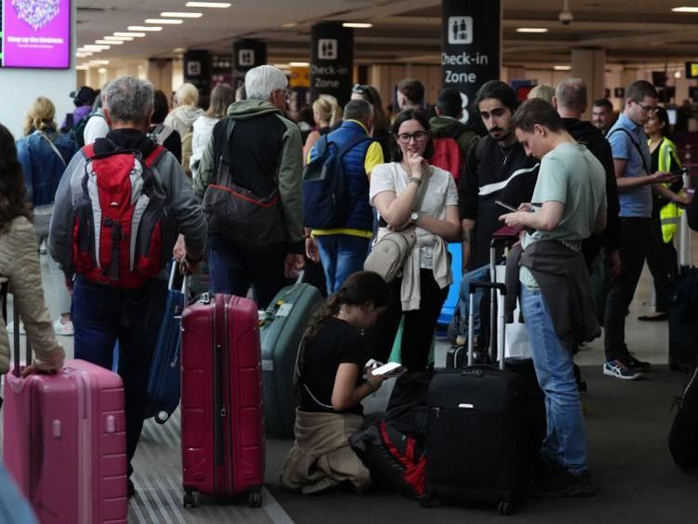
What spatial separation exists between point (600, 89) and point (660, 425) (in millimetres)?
27587

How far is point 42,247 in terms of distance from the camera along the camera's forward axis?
14.7 metres

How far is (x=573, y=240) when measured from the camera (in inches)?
203

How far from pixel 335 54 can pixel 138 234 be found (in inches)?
806

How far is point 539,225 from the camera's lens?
5.00m

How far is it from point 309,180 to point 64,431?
369 centimetres

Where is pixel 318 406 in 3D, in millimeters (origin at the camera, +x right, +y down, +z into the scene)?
(-119, 563, 5326)

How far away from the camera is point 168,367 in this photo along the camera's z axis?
19.3 ft

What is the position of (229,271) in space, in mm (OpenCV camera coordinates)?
(-539, 44, 6210)

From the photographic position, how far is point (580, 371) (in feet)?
26.0

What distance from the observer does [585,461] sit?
5315 mm

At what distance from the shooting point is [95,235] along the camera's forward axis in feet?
15.2

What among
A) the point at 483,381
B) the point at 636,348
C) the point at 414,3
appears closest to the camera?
the point at 483,381

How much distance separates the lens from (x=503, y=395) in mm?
4911

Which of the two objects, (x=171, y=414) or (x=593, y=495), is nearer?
(x=593, y=495)

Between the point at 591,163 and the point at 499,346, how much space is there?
803 mm

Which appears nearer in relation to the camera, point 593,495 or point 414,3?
point 593,495

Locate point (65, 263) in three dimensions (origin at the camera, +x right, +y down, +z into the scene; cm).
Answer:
(-98, 0, 475)

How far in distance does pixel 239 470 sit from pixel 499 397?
39.2 inches

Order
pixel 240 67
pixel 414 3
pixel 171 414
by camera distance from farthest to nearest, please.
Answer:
pixel 240 67 > pixel 414 3 > pixel 171 414

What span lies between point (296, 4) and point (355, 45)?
14.9 meters

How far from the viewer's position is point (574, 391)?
5.18 metres

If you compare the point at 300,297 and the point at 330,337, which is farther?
the point at 300,297
